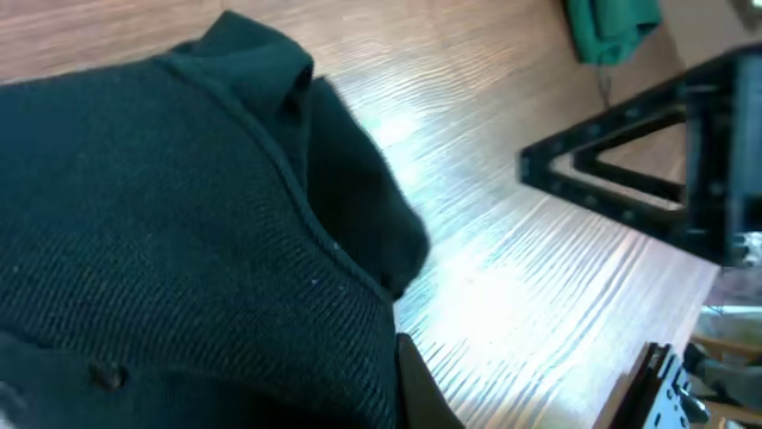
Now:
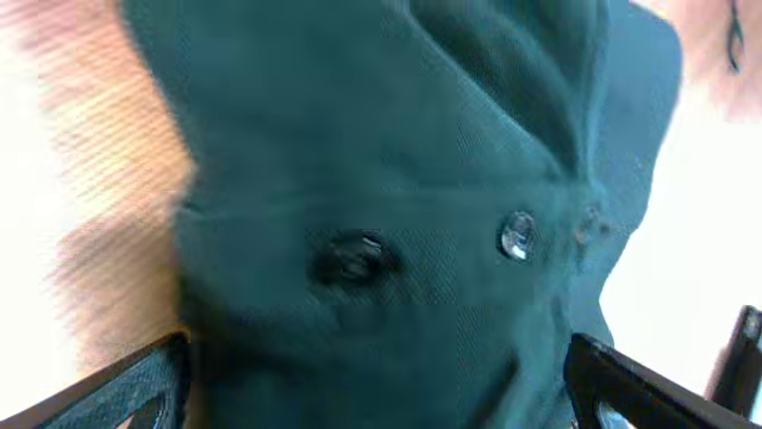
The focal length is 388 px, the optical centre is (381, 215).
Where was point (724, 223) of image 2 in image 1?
[617, 264]
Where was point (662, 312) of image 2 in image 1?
[549, 321]
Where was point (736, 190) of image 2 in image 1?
[628, 239]
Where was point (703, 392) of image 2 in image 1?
[603, 409]
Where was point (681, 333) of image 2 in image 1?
[573, 346]
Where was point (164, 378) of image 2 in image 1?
on the gripper
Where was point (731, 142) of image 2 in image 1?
hidden
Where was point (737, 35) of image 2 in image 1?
hidden
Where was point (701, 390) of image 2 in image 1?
[601, 406]
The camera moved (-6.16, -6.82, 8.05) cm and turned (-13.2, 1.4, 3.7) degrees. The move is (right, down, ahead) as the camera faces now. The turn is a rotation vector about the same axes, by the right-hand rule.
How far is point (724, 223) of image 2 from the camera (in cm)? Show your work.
In image 1: (617, 264)
Lens distortion: small
Without the rotation = (617, 264) rotated by (13.2, -1.4, -3.7) degrees = (604, 159)
Shift in x = 604 − 724 = -120 px
Pixels from centre = 604 − 381 = 223 px
Depth = (focal length × move right − pixels from centre × move ahead) / shift = (388 × (-6.16) − 223 × 8.05) / (-120) = (-2390.08 − 1795.15) / (-120) = -4185.23 / (-120) = 34.9 cm
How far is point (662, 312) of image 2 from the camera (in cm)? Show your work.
In image 1: (549, 321)
Lens distortion: small
Without the rotation = (549, 321) rotated by (13.2, -1.4, -3.7) degrees = (536, 218)
Shift in x = 536 − 662 = -126 px
Pixels from centre = 536 − 381 = 155 px
Depth = (focal length × move right − pixels from centre × move ahead) / shift = (388 × (-6.16) − 155 × 8.05) / (-126) = (-2390.08 − 1247.75) / (-126) = -3637.83 / (-126) = 28.9 cm
